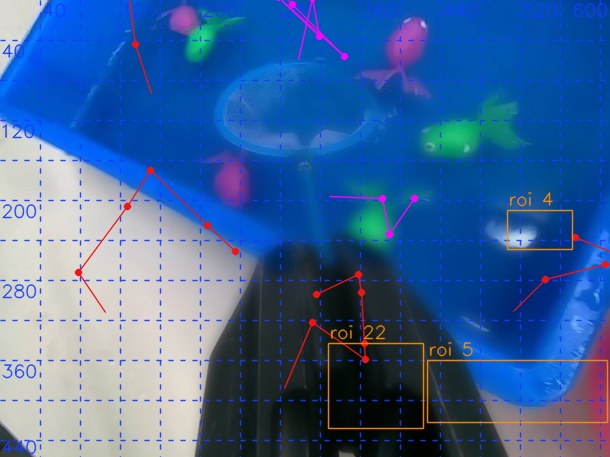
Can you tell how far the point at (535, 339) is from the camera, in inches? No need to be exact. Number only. 5
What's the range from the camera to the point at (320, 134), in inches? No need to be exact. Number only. 8
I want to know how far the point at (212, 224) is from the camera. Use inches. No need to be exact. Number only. 6
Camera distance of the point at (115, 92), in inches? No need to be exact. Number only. 10
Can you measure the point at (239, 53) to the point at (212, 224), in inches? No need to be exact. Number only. 5
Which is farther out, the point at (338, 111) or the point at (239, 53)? point at (239, 53)
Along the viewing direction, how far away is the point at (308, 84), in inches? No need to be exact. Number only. 8
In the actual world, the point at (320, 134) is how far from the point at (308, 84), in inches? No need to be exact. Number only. 1
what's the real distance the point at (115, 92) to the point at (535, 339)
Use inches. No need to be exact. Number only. 10
